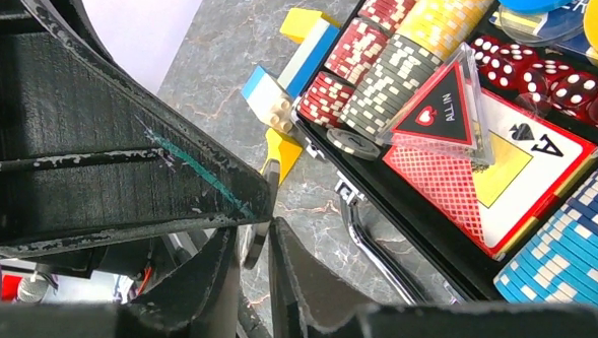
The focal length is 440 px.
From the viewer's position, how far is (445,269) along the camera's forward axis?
0.721 feet

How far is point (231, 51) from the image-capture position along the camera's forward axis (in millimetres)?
527

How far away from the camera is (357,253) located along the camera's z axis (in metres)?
0.30

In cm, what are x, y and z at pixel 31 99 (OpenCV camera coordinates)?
(-7.4, -1.9, 11.5)

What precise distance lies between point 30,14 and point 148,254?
41.7 centimetres

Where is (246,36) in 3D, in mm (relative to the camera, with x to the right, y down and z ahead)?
(-63, -156, 513)

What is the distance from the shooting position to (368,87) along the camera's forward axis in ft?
0.91

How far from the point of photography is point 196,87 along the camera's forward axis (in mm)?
571

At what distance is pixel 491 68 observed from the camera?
0.801 feet

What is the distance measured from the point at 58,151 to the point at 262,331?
0.28 meters

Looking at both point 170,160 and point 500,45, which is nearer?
point 170,160

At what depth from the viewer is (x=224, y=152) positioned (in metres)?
0.13

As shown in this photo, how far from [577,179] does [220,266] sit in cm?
17.5

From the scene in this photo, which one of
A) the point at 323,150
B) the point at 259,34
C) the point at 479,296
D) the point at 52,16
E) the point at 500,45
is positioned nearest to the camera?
the point at 52,16

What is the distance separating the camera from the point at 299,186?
0.37m

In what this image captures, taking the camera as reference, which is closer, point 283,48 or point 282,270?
point 282,270

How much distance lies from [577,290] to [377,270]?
5.15 inches

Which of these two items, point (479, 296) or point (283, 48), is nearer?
point (479, 296)

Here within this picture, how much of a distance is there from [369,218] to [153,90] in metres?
0.55

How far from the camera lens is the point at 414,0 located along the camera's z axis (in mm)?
289

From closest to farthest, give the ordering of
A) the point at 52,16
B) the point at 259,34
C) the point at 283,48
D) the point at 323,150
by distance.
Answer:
the point at 52,16 → the point at 323,150 → the point at 283,48 → the point at 259,34

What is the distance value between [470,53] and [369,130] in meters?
0.07

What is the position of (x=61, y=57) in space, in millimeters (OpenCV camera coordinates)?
(-66, -31, 116)
